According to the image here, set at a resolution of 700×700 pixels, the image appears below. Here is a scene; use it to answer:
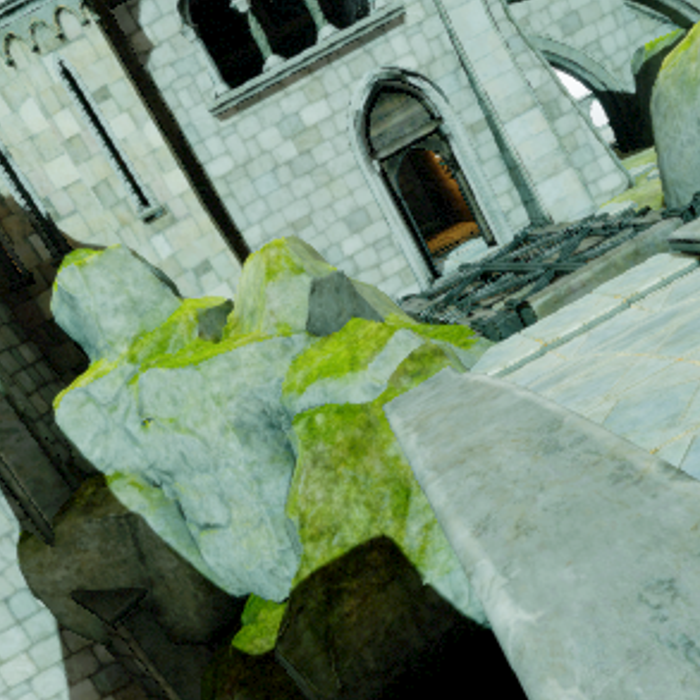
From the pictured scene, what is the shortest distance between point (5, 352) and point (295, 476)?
18.7 ft

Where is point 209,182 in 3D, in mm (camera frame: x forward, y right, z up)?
(12754, -2211, 2628)

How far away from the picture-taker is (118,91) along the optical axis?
38.0 feet

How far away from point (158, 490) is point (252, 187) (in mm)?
5884

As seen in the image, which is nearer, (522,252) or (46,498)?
(46,498)

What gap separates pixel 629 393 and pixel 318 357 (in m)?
4.02

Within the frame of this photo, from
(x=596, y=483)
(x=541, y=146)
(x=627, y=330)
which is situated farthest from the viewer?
(x=541, y=146)

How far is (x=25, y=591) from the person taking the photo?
9192 mm

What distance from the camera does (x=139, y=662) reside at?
8.86 meters

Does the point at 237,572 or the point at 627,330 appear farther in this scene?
the point at 237,572

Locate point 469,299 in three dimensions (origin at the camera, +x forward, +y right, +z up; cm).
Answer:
(1007, 161, 62)

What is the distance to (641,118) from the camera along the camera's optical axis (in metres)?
17.2

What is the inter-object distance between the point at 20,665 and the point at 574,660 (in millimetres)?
9342

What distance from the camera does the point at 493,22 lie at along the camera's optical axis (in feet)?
41.1

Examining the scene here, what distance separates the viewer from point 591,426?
113 inches

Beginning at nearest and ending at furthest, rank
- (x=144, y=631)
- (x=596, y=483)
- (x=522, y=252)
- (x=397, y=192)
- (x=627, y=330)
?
(x=596, y=483) < (x=627, y=330) < (x=144, y=631) < (x=522, y=252) < (x=397, y=192)

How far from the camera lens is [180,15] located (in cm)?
1234

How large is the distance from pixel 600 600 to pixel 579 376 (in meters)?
3.38

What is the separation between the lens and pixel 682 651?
1516 millimetres

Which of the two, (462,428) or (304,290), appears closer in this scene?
(462,428)

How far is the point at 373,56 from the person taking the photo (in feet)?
41.6

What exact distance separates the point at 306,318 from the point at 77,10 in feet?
21.1

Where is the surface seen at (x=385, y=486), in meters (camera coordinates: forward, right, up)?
(6.30, 0.32, -1.16)
